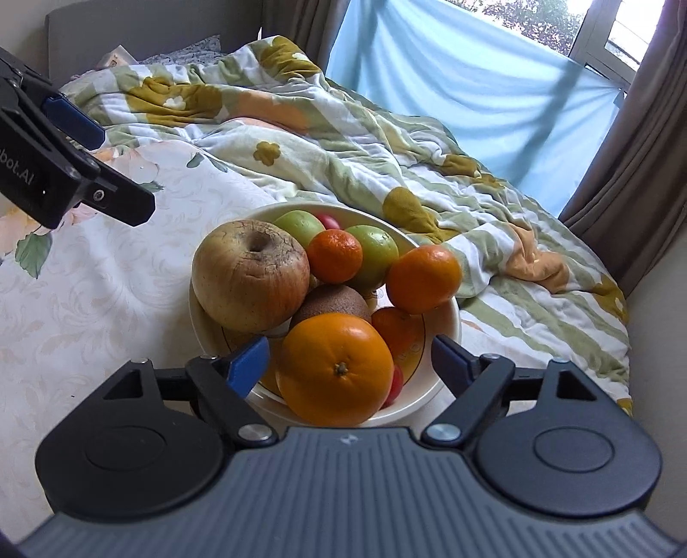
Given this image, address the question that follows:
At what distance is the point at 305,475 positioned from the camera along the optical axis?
45 millimetres

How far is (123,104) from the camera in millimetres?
670

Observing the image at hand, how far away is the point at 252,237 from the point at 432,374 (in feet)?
0.475

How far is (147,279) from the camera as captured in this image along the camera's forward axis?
21.7cm

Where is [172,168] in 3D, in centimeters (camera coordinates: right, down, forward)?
(-20.4, -11.2, 32.3)

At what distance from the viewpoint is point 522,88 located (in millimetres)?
1025

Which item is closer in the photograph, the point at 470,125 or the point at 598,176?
the point at 598,176

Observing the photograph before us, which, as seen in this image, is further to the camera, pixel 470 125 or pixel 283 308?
pixel 470 125

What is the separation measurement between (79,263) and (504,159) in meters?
1.436

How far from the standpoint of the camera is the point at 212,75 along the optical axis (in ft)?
2.868

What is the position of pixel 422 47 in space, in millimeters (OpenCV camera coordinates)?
(333, -960, 1153)

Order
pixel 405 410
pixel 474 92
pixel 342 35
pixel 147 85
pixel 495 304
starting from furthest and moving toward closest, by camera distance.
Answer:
pixel 342 35
pixel 474 92
pixel 147 85
pixel 495 304
pixel 405 410

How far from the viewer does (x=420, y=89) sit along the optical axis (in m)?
1.264

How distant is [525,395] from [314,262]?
0.488 ft

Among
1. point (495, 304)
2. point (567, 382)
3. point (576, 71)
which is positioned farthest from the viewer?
point (576, 71)

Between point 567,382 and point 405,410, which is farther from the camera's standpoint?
point 405,410

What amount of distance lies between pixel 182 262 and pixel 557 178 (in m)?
1.419

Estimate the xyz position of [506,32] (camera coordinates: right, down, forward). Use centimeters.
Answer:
(64.6, -94.2, 92.8)

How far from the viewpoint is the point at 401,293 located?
0.223 m

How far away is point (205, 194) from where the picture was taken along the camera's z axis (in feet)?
0.999

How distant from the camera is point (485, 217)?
2.522 ft

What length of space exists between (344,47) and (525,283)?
4.396ft

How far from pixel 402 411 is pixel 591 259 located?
105.2 cm
